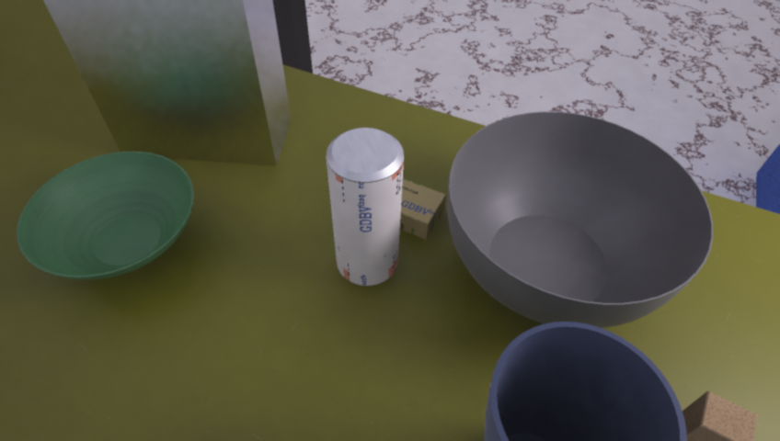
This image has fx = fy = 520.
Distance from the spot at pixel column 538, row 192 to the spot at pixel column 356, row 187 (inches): 9 inches
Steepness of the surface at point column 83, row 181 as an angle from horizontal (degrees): 53 deg
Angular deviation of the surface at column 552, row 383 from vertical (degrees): 8 deg
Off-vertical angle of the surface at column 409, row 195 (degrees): 90 deg
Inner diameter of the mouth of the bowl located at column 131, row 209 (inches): 5 inches
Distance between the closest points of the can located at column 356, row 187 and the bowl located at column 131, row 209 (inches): 5 inches
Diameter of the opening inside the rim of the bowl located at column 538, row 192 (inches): 7 inches
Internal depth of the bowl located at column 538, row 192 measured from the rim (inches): 3 inches
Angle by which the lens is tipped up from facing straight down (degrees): 40 deg
